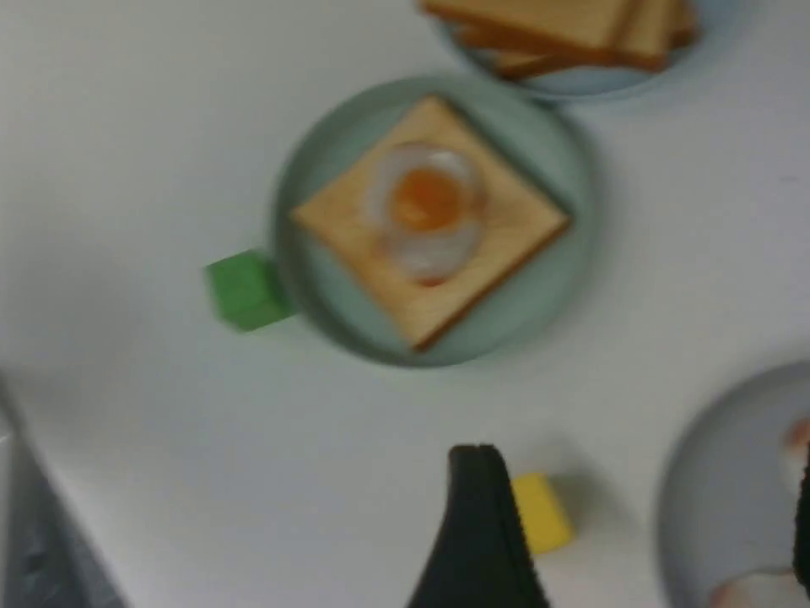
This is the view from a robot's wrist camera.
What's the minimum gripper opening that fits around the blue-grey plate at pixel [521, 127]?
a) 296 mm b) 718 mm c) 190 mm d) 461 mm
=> c)
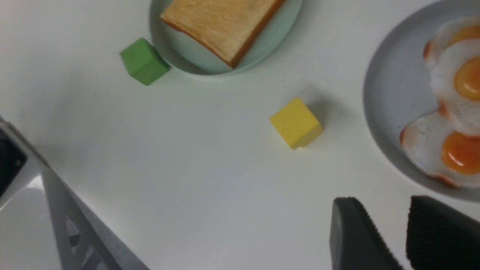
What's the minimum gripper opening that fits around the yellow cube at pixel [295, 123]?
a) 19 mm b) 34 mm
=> b)
